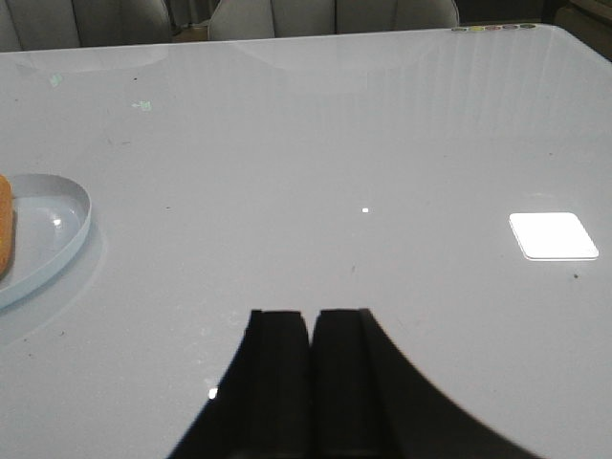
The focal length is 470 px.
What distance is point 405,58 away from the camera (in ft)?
2.36

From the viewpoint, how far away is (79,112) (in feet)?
2.04

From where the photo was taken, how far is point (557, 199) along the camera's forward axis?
1.318 feet

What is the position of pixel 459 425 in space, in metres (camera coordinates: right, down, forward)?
(0.023, 0.030, 0.070)

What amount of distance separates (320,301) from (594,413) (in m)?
0.17

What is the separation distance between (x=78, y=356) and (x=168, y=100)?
0.42 metres

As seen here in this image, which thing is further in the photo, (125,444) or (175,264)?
(175,264)

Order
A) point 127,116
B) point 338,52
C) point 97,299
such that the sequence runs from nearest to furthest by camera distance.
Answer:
point 97,299 < point 127,116 < point 338,52

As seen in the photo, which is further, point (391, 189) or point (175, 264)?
point (391, 189)

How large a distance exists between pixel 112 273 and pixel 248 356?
0.30 meters

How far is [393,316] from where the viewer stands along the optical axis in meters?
0.31

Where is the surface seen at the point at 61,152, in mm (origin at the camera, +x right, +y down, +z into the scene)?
(-269, -73, 529)

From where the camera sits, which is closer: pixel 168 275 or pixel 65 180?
pixel 168 275

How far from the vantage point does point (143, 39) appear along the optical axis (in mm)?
1070

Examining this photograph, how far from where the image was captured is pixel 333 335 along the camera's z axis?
0.10 metres

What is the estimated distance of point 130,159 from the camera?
50.8 centimetres

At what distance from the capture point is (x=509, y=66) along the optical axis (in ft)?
2.17

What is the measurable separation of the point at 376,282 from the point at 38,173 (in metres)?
0.34

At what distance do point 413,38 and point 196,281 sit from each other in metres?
0.63

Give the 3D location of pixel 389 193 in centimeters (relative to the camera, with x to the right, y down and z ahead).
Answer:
(7.8, -2.2, 42.4)

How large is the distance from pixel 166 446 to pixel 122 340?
0.08 m

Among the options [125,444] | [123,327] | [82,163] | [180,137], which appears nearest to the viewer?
[125,444]

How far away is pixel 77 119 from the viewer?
60.4 cm
